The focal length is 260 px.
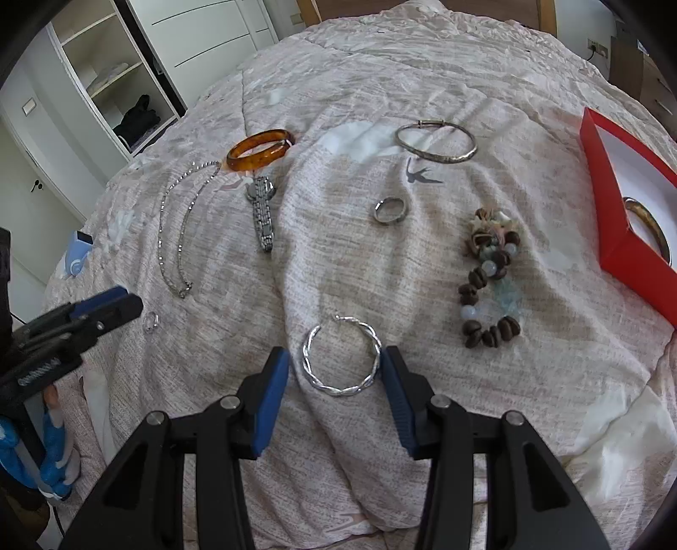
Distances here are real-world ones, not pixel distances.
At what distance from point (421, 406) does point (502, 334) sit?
0.06 meters

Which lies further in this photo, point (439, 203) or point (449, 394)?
point (439, 203)

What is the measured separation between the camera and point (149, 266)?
203 mm

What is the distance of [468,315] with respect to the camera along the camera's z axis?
0.11 meters

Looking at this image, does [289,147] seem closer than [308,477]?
No

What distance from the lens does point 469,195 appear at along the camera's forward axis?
13.8 centimetres

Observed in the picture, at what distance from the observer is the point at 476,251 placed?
12.1 cm

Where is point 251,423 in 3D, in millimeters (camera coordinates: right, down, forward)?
(-25, 40, 66)

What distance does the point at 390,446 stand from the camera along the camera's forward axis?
9.1 cm

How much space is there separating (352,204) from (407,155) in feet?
0.20

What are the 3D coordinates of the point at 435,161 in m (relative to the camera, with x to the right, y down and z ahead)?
(0.073, -0.090, 0.163)

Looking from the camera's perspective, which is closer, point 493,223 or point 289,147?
point 493,223

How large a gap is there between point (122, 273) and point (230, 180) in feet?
0.52

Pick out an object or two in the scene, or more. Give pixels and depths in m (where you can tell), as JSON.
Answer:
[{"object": "twisted silver hoop bracelet", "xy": [341, 360]}, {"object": "open red box", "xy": [609, 199]}, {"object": "broad silver ring", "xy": [390, 210]}, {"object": "thin silver bangle", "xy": [436, 142]}, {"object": "silver watch", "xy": [262, 212], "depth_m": 0.181}]

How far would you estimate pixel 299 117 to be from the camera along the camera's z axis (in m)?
0.26

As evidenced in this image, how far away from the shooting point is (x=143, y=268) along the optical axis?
0.661 feet

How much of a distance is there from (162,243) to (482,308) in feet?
0.87

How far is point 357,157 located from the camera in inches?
7.24
